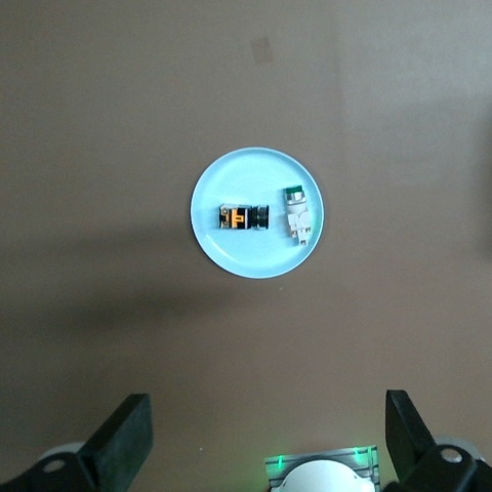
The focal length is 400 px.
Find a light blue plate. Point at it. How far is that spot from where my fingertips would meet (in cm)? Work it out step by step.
Where the fingertips would meet: at (271, 400), depth ~ 16.4 cm
Light blue plate: at (253, 174), depth ~ 55.1 cm
Ahead = object depth - fingertip depth = 55.1 - 16.4 = 38.7 cm
Right of the fingertips ~ -4.9 cm
Down from the fingertips ~ -16.7 cm
Straight-line distance = sqrt(ahead**2 + right**2 + down**2) = sqrt(38.7**2 + (-4.9)**2 + (-16.7)**2) = 42.4 cm
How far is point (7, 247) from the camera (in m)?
0.580
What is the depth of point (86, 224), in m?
0.572
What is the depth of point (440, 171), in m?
0.557
